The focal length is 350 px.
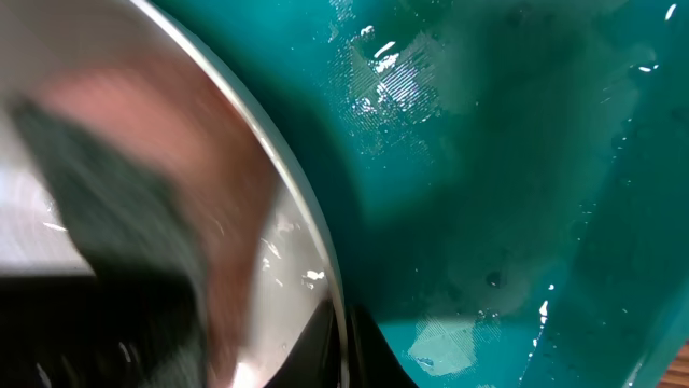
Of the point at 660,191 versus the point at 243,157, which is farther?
the point at 243,157

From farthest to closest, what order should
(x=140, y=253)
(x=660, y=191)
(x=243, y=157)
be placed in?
(x=140, y=253)
(x=243, y=157)
(x=660, y=191)

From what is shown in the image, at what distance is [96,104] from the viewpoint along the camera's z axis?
0.315 feet

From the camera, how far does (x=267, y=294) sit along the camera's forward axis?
0.103 metres

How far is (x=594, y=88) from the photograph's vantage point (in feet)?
0.209

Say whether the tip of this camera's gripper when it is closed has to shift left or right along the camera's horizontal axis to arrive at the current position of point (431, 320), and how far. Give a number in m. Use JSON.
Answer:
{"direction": "right", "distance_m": 0.024}

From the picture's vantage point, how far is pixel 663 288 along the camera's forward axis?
0.065 m

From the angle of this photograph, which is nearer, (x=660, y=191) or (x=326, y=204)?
(x=660, y=191)

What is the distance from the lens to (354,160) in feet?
0.271

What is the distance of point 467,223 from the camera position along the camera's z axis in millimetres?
80

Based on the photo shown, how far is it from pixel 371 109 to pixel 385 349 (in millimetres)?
49

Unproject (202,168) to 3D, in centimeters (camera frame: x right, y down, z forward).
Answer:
(-3.7, -0.6, 9.3)

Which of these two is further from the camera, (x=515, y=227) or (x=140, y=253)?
(x=140, y=253)

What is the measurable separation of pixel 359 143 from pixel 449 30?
0.097 feet

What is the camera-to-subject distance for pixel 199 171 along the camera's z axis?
94 mm

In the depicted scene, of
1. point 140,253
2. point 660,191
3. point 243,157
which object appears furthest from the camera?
point 140,253

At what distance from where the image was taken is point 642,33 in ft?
0.193

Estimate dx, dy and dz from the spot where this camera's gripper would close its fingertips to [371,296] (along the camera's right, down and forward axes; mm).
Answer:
(9, -6, 1)

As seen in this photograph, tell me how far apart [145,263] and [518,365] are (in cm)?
11.5

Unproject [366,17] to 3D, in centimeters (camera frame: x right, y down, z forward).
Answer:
(0.5, -3.5, 7.0)

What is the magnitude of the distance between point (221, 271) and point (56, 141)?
0.210 ft

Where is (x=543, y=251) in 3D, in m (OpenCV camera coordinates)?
(0.045, 0.013, 0.077)

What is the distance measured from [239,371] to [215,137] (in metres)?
0.081

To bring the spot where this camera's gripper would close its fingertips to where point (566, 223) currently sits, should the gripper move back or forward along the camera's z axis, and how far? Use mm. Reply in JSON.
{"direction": "back", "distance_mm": 21}

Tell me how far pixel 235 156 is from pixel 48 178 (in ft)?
0.236

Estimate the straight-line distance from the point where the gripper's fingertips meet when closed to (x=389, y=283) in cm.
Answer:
1.7

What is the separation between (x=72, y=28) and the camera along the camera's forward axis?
8.8cm
